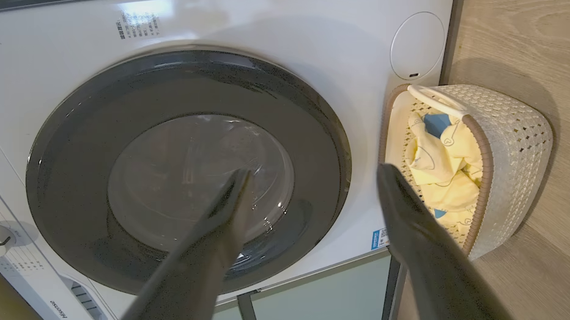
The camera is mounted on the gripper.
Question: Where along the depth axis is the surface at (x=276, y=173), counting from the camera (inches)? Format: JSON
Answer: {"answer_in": 21.3}

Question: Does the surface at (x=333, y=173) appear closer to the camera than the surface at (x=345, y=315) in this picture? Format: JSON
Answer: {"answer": true}

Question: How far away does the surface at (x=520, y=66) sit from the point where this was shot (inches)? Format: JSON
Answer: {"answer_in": 15.2}

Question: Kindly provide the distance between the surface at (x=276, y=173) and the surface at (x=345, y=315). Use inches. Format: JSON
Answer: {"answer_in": 20.9}

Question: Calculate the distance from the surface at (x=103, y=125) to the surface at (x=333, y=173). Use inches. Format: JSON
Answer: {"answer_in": 13.4}

